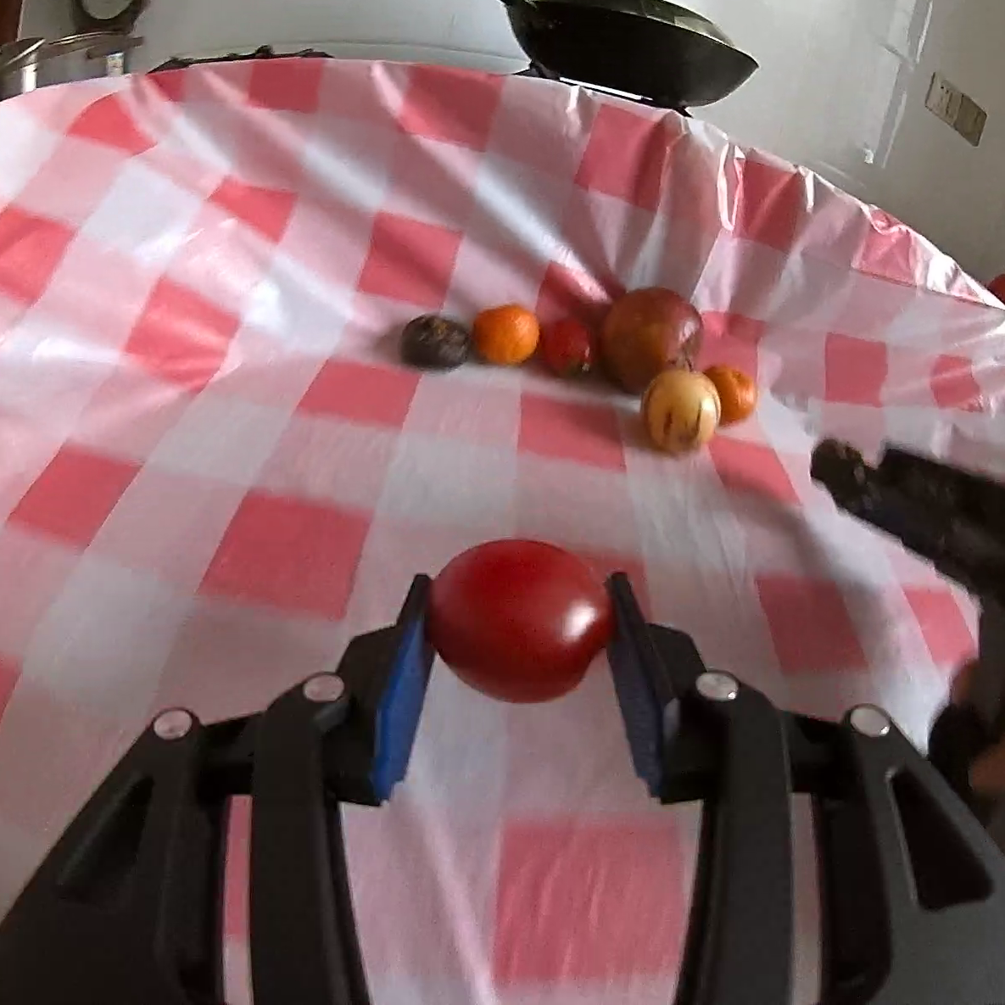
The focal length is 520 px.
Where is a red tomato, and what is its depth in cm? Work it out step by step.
Position in the image: (517, 616)
Edges: (446, 566), (587, 666)
Size in pixels = sqrt((587 - 446)^2 + (666 - 566)^2) = 173 px
Real size ≈ 3.7 cm
Depth = focal length * real size / size in pixels = 520 * 3.7 / 173 = 11.1 cm
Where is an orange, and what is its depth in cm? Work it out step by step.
Position in the image: (504, 332)
Edges: (472, 335), (539, 335)
Size in pixels = 539 - 472 = 67 px
Real size ≈ 3.9 cm
Depth = focal length * real size / size in pixels = 520 * 3.9 / 67 = 30.3 cm
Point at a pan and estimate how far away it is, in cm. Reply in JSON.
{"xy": [616, 38], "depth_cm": 38.8}
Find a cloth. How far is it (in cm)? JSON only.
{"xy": [150, 463], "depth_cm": 19.3}
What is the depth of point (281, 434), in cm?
22.7
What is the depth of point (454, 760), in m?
0.14
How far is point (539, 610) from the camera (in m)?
0.10
